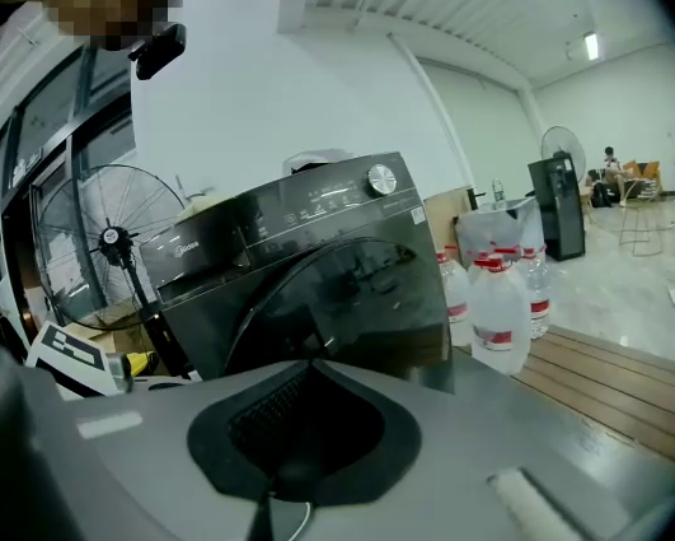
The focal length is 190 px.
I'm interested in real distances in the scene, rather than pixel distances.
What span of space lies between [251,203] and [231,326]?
220mm

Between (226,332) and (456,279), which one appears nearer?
(226,332)

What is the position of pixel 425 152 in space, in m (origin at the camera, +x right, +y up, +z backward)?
(0.699, 0.907, -1.311)

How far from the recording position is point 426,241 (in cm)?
42.8

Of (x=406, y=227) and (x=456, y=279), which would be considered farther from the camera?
(x=456, y=279)

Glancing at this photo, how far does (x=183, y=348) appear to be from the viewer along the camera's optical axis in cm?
28.0

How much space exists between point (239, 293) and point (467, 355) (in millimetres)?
1049

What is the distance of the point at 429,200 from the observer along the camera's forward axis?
4.338ft

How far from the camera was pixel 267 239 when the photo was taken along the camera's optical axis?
0.307 m

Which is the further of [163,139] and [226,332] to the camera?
[163,139]

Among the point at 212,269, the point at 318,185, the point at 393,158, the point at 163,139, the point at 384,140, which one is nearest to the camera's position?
the point at 212,269

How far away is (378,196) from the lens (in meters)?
0.372

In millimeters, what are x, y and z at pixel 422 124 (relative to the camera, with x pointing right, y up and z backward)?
(719, 1171, -1292)

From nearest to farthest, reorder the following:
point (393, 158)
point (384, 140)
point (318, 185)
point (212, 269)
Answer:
point (212, 269)
point (318, 185)
point (393, 158)
point (384, 140)

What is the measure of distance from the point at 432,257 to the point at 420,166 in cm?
120.7

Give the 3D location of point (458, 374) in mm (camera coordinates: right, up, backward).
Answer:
(562, -470, -758)

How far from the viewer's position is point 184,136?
772 mm

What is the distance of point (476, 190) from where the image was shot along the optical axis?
1.335 meters

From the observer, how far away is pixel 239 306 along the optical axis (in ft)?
0.992

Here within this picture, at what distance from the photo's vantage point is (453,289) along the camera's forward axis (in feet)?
2.991

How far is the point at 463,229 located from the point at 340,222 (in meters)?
1.361

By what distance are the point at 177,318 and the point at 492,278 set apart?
0.966 meters

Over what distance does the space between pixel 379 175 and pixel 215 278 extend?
0.361 m
